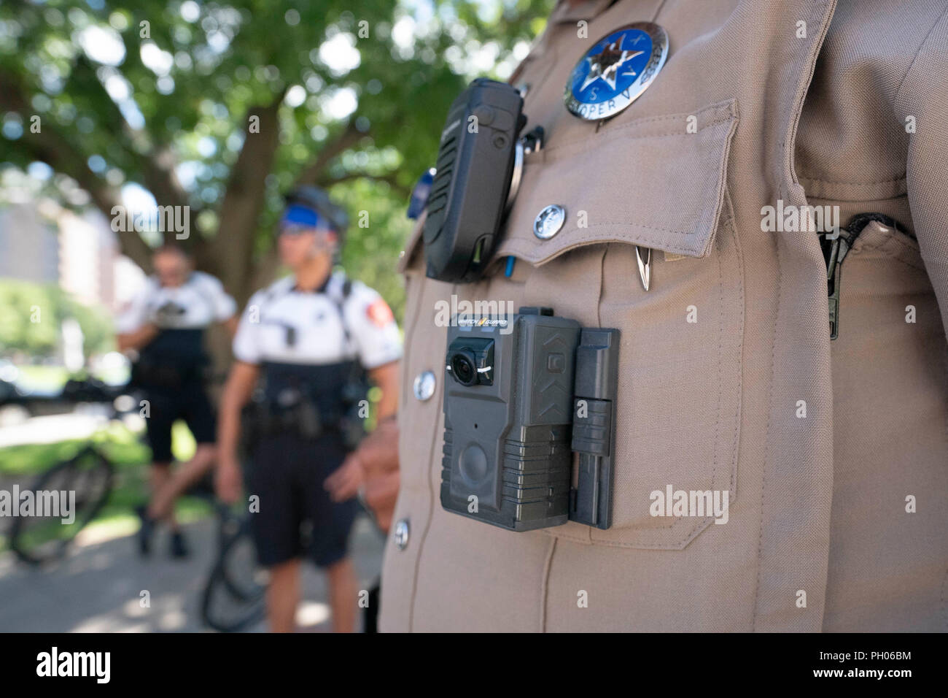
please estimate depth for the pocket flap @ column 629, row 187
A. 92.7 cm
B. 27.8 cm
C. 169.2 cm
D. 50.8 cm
B. 27.8 cm
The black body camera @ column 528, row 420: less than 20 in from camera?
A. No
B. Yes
B. Yes
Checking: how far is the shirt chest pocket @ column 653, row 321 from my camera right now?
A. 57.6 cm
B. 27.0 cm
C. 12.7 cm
B. 27.0 cm
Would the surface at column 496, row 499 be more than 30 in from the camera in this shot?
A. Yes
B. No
B. No
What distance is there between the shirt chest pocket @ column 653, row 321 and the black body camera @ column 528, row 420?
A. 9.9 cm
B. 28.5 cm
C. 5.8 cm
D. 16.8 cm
C. 5.8 cm
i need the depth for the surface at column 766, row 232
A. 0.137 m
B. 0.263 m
B. 0.263 m
